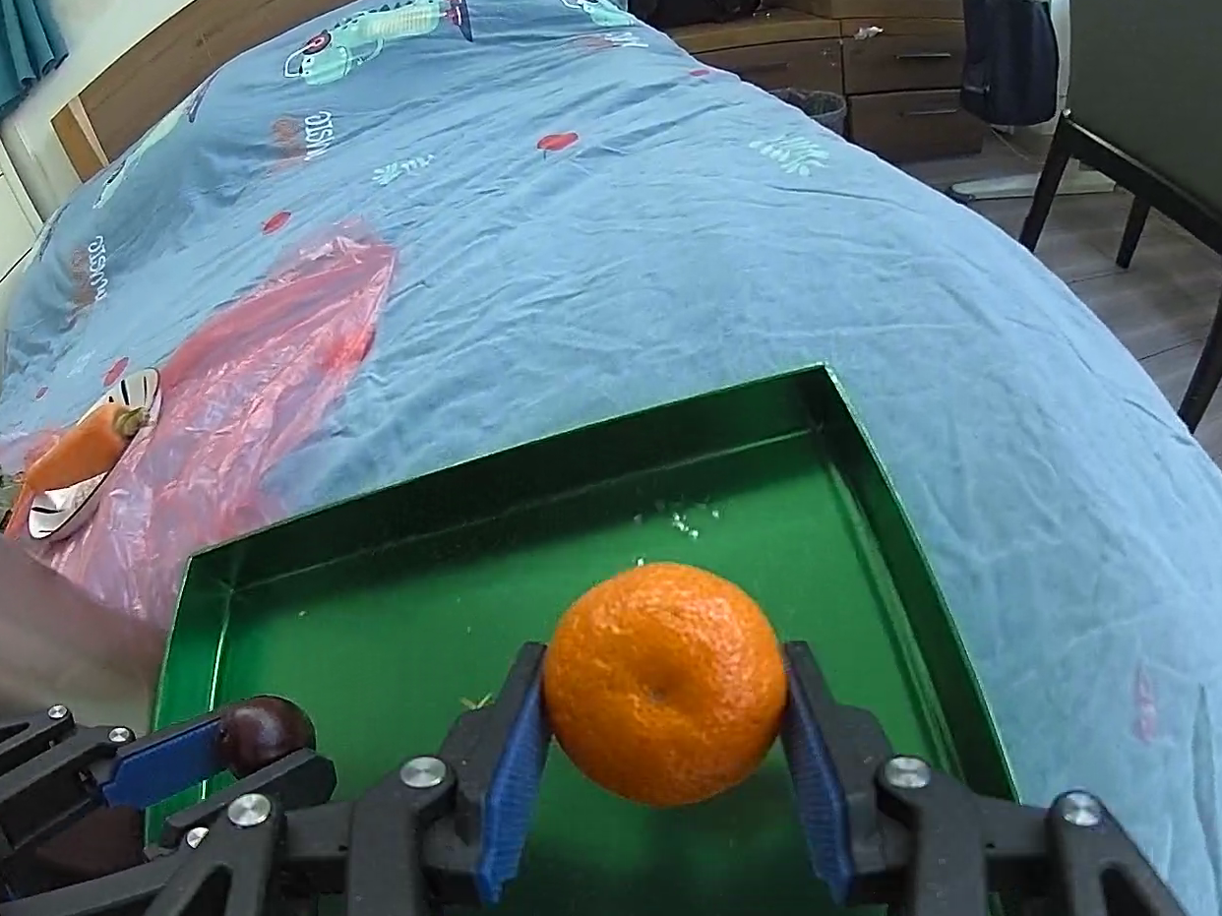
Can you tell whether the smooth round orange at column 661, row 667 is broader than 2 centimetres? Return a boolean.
true
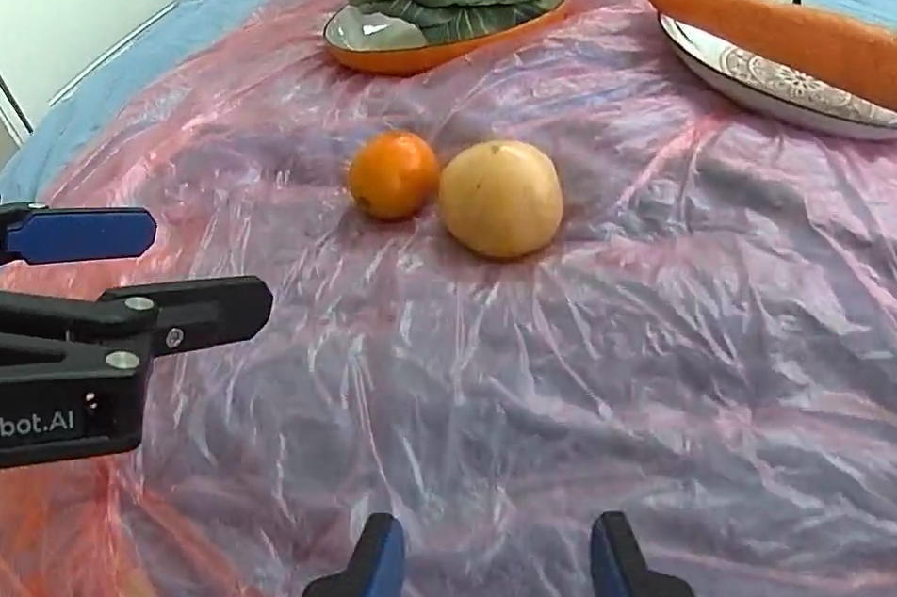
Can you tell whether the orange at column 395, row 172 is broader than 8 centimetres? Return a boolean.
false
